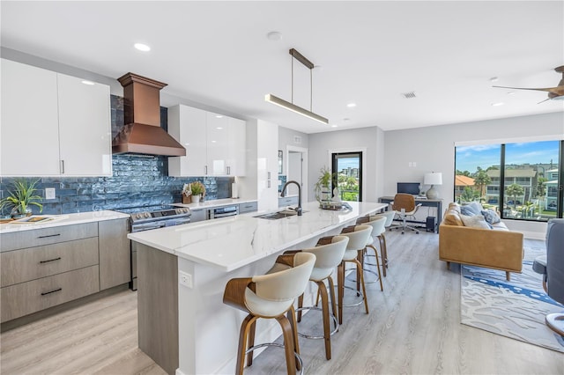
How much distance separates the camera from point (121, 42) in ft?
8.06

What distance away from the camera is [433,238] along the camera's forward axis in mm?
5598

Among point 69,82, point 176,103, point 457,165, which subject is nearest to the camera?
point 69,82

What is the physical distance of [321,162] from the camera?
7422mm

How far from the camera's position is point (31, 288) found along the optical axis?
239 cm

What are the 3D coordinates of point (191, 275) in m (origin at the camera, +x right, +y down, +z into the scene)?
(-0.53, 0.52, 1.54)

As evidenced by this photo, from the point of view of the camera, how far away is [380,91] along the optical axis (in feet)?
12.8

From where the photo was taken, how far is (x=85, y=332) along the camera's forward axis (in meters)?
2.29

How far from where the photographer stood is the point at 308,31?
2.28 metres

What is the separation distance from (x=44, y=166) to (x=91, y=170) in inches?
16.3

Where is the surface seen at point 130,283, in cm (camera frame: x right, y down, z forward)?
(-180, 115, 313)

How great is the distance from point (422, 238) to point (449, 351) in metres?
3.94

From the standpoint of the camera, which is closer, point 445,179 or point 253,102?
point 253,102

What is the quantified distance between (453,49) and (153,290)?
11.2 ft

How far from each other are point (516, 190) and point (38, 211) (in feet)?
27.6

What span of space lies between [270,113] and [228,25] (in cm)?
292

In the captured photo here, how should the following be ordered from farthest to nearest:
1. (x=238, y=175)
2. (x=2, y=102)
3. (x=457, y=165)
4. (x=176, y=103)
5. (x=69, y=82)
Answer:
1. (x=457, y=165)
2. (x=238, y=175)
3. (x=176, y=103)
4. (x=69, y=82)
5. (x=2, y=102)

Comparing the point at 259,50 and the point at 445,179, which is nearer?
the point at 259,50

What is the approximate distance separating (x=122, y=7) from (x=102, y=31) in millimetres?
475

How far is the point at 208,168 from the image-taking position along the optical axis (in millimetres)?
4395

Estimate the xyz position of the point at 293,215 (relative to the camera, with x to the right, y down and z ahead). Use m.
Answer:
(0.13, 0.30, 2.87)

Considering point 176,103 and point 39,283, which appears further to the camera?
point 176,103

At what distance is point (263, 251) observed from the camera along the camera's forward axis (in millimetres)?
1551
